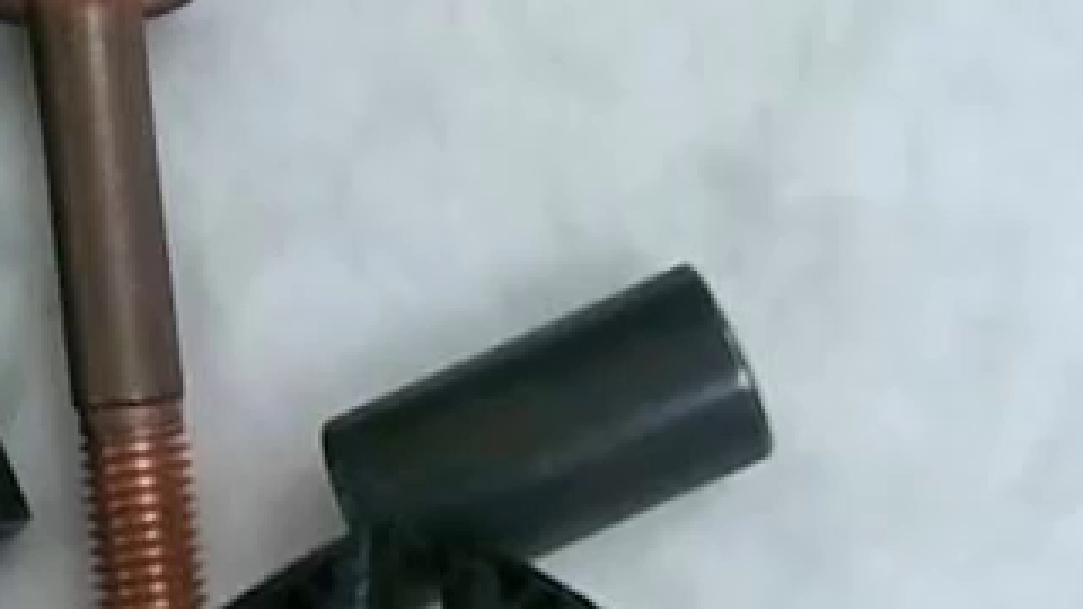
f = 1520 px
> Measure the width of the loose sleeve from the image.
Roughly 1.7cm.
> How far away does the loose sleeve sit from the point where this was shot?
Roughly 12.0cm.
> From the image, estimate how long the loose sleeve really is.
Roughly 3.4cm.
